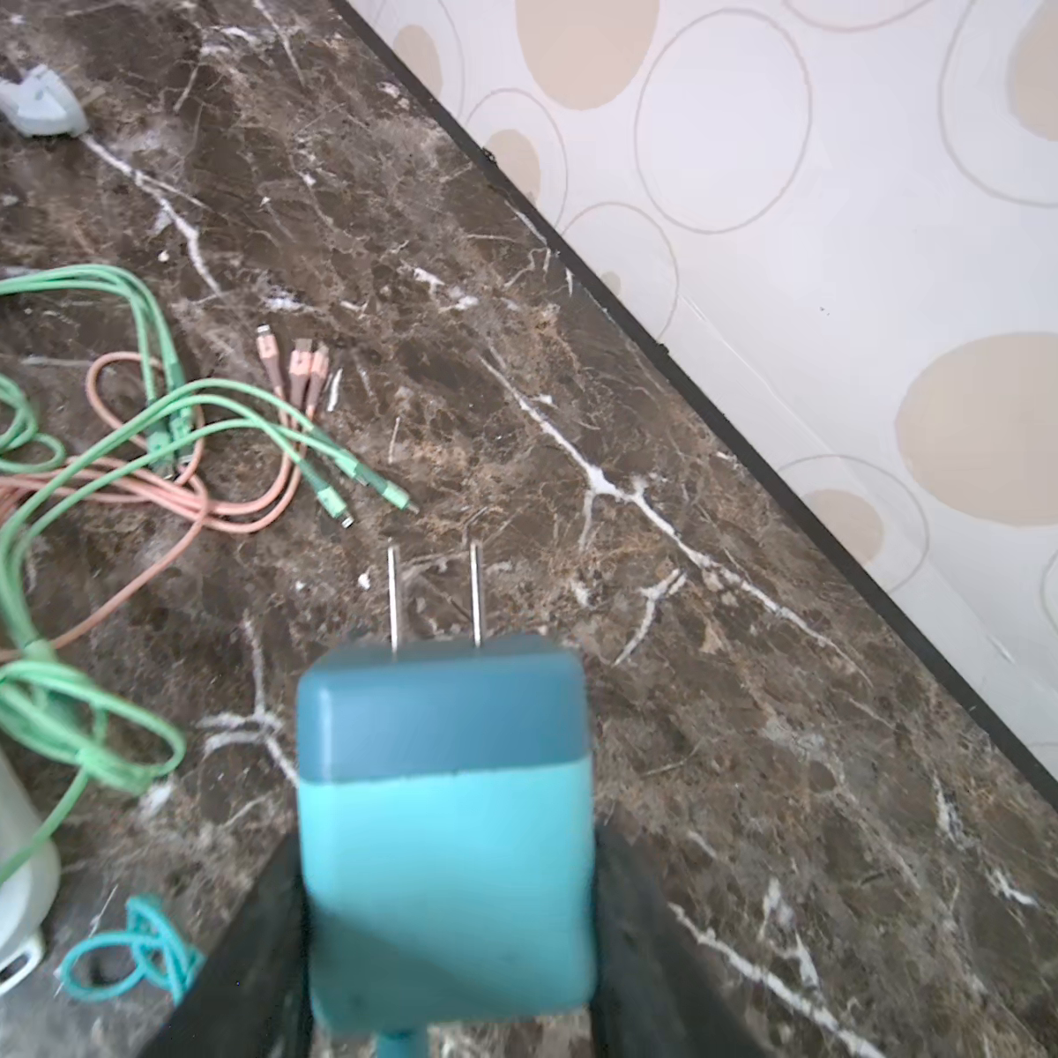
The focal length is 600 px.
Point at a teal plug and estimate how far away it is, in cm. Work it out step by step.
Location: (446, 802)
Edges: (298, 800), (592, 791)
Apparent size = sqrt((592 - 298)^2 + (800 - 791)^2) = 294 px
True size: about 4.0 cm
Distance from the camera = focal length * true size / apparent size = 600 * 4.0 / 294 = 8.2 cm
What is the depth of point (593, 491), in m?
0.347
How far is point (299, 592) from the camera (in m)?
0.284
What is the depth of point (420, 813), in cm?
7.8
